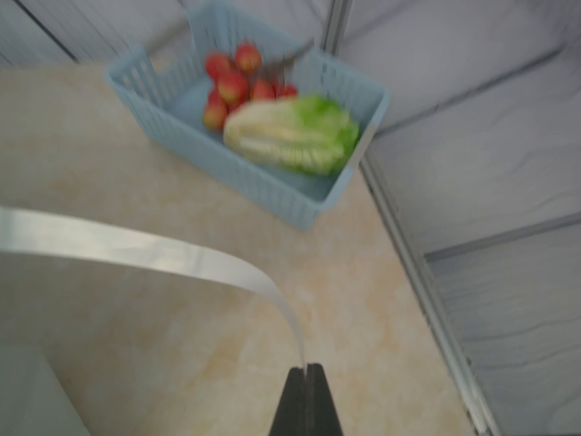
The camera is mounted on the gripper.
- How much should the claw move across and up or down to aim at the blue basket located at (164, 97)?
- 18.4 cm to the left, then 9.1 cm up
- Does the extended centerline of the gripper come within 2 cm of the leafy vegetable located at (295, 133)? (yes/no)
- no
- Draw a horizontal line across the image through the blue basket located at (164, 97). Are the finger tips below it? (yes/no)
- yes
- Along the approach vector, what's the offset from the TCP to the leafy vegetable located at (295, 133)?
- 26.1 cm
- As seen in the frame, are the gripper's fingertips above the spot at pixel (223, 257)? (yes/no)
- no
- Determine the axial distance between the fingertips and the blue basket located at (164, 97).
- 29.9 cm
